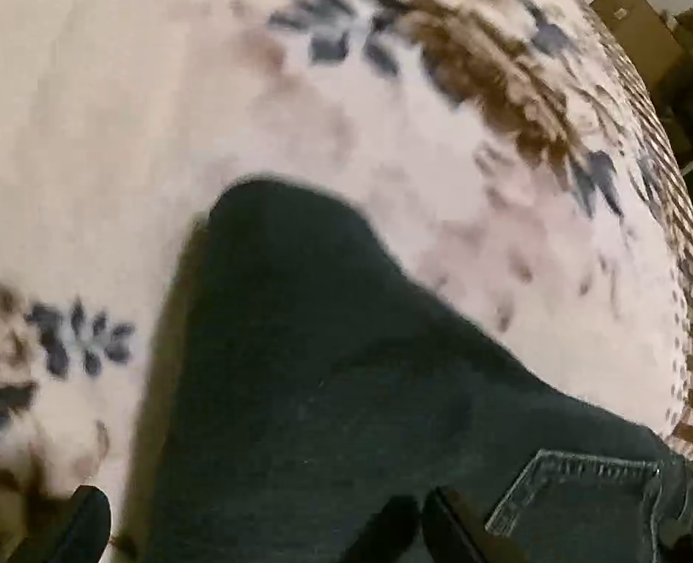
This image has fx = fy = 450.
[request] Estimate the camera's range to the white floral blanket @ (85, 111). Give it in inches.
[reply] 6.7in
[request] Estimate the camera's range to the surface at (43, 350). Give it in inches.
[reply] 5.4in
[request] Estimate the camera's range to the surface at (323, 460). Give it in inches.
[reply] 4.8in
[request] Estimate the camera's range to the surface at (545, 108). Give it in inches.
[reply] 12.0in
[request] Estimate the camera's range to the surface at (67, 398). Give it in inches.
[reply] 5.4in
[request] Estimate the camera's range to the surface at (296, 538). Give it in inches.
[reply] 4.3in
